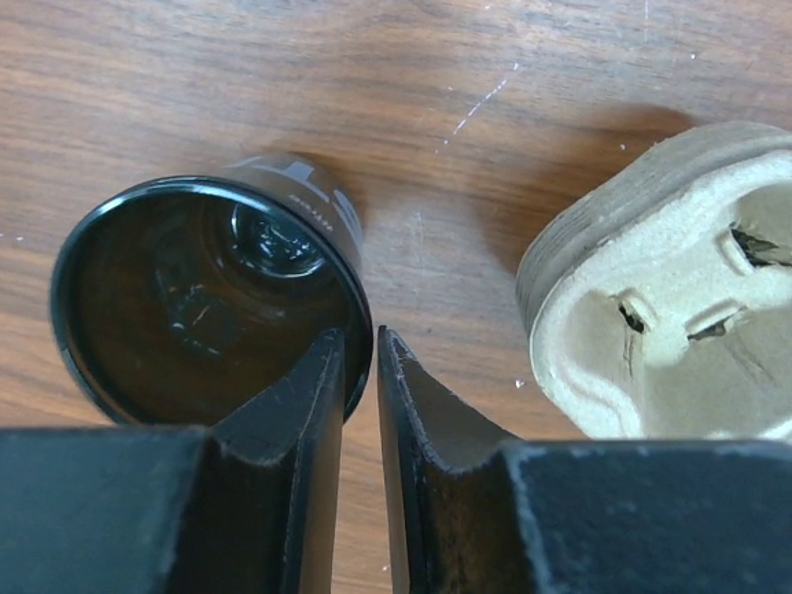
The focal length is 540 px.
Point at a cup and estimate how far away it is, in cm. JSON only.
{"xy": [195, 286], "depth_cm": 20.4}
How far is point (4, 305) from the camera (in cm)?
27.2
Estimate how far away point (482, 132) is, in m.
0.21
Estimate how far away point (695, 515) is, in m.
0.03
